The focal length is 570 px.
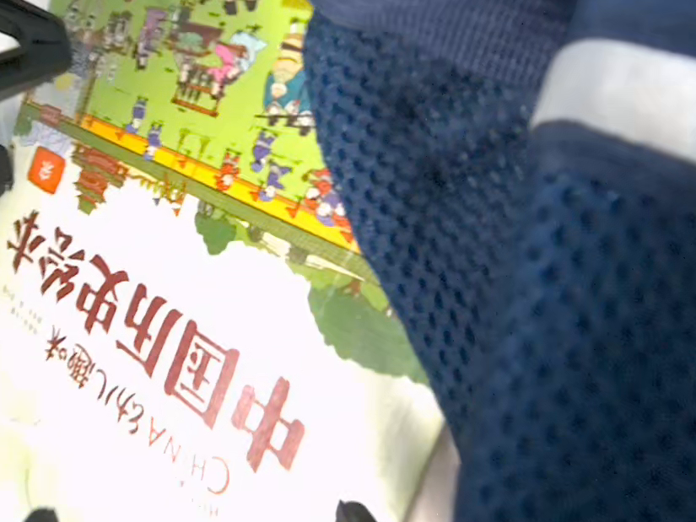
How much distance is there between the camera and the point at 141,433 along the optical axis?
0.167 m

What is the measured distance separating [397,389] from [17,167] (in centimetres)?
16.7

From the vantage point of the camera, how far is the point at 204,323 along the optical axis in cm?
16.3

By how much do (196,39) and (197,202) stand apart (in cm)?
5.2

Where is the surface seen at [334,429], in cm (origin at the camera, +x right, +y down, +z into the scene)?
(-0.5, 3.8, 14.6)

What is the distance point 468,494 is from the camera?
9.4cm

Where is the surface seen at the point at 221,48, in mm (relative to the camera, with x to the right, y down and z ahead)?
(-39, -62, 172)

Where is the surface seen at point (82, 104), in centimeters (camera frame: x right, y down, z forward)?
(-9.9, -5.5, 19.4)

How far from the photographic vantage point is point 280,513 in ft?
0.488

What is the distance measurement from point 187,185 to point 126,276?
0.117 feet

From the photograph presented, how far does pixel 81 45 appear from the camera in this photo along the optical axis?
0.655 ft

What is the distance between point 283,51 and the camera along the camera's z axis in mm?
162

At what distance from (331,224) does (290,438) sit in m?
0.052

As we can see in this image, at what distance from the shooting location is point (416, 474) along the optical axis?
0.139 metres

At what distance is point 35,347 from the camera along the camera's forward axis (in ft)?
0.620

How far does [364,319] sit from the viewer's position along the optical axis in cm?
14.7

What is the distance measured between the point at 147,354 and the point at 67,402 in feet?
0.127
